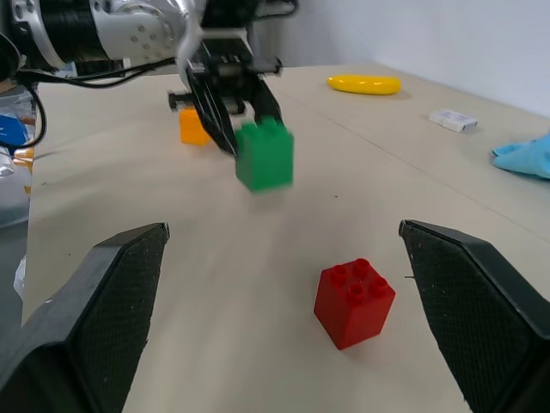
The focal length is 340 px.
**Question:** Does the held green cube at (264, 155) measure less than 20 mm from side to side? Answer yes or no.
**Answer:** no

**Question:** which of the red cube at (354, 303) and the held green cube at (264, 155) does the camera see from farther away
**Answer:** held green cube

